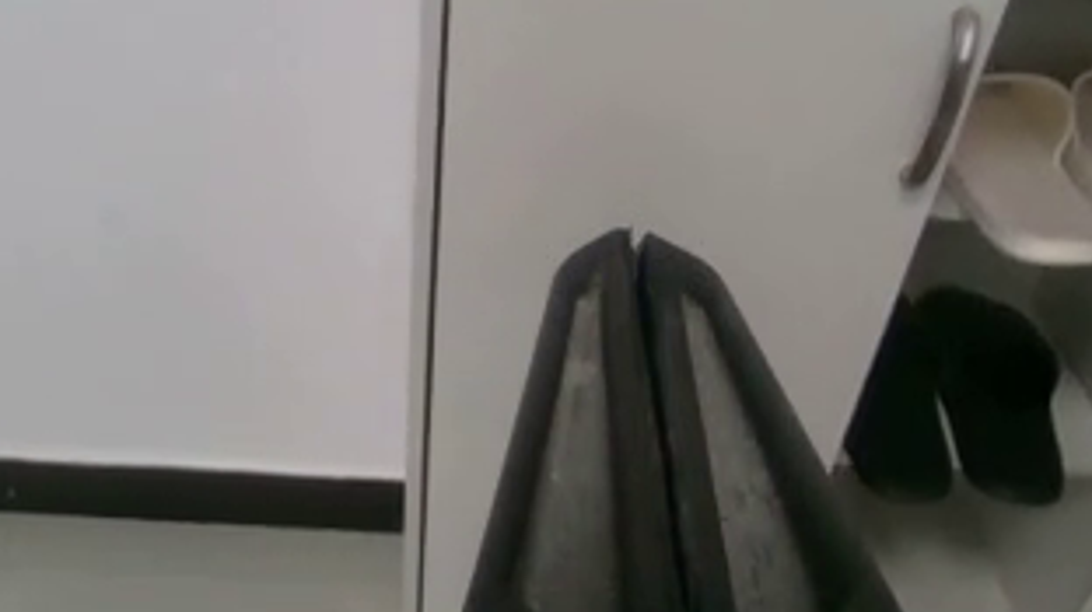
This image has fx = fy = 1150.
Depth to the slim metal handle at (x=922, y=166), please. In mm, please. Roughly 491 mm
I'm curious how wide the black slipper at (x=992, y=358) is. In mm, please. Roughly 77 mm
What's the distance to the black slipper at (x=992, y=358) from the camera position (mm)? Roughly 764 mm
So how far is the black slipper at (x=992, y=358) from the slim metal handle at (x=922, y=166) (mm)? Roughly 320 mm
